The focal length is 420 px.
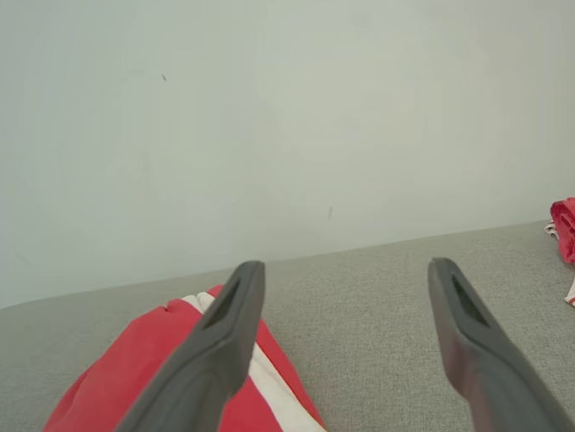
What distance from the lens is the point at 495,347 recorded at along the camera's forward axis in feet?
0.24

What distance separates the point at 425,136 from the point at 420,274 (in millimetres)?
270

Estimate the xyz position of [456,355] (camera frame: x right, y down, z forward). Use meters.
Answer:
(0.035, 0.029, 0.080)

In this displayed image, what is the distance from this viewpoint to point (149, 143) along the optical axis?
69.8 cm

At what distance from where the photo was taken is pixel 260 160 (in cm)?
65.7

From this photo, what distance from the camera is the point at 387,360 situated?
27.6cm

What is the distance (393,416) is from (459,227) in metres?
0.43

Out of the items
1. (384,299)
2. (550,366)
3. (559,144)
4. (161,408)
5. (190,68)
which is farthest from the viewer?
(190,68)

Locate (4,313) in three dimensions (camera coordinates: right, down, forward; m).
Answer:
(-0.403, 0.142, 0.650)

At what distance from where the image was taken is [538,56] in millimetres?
506

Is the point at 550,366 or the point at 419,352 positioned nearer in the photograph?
the point at 550,366

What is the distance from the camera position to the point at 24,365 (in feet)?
1.43

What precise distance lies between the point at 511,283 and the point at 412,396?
0.478 ft

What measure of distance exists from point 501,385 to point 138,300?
19.41 inches

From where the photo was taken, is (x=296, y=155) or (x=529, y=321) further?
(x=296, y=155)

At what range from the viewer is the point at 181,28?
627 millimetres

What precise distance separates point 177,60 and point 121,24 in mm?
91

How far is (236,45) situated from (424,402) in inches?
21.05

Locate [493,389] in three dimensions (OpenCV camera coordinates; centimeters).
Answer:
(3.6, 3.1, 6.6)

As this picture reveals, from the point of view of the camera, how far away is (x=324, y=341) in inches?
12.55

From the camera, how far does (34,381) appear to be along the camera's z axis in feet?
1.30

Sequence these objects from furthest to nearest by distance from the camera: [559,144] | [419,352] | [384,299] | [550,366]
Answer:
[559,144], [384,299], [419,352], [550,366]

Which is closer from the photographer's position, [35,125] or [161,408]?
[161,408]
